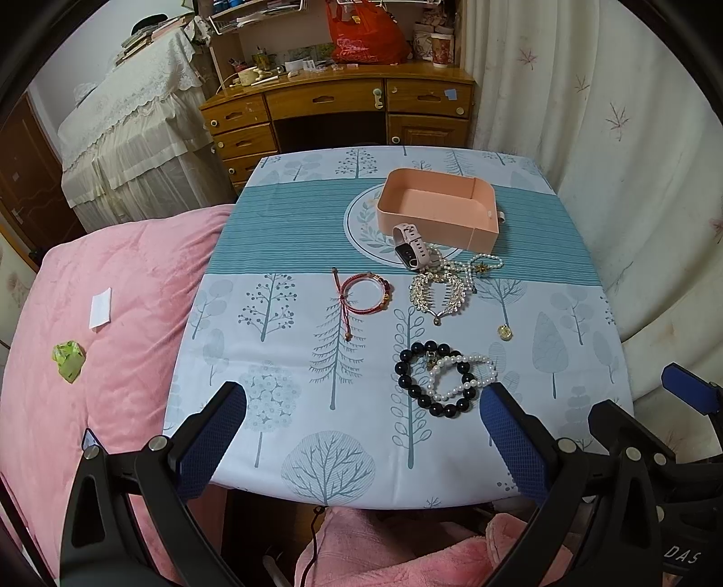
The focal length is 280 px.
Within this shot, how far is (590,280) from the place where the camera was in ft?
1.12

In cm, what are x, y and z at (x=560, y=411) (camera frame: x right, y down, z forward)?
(24.4, 12.8, 25.7)

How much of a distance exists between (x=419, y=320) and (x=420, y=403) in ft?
0.34

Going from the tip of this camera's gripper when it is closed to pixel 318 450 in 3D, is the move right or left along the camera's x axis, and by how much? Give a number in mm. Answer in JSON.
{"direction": "left", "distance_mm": 44}

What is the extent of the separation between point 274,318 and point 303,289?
0.06m

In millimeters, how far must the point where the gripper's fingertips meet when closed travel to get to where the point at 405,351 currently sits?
183

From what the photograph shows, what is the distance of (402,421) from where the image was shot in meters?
0.28

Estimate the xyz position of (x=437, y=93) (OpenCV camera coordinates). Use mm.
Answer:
(298, -817, 807)

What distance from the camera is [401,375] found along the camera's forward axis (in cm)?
29.8

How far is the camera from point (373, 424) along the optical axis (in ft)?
0.92

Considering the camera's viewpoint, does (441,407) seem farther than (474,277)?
No

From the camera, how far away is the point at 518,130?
23.20 inches

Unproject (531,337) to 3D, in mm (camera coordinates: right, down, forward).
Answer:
(221, 40, 309)

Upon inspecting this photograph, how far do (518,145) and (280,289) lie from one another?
0.77 m

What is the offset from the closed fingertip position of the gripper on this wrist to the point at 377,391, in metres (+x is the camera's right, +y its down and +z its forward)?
(0.019, 0.059, 0.168)

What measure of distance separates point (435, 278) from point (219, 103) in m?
1.23

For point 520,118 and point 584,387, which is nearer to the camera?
point 584,387

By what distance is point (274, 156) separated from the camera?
1.904 ft

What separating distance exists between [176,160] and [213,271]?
111.2 cm

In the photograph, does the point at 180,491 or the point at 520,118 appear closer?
the point at 180,491

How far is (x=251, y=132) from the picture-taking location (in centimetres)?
101.8

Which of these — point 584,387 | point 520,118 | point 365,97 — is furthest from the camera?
point 365,97

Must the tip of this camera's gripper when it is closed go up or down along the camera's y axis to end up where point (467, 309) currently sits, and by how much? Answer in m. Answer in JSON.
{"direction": "up", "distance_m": 0.030}

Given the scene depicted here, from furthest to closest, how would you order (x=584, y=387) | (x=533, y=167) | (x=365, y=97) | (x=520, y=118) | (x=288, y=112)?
(x=288, y=112) → (x=365, y=97) → (x=520, y=118) → (x=533, y=167) → (x=584, y=387)

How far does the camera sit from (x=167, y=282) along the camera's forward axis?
582mm

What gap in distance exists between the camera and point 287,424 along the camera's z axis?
287 millimetres

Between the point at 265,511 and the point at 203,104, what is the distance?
1709 millimetres
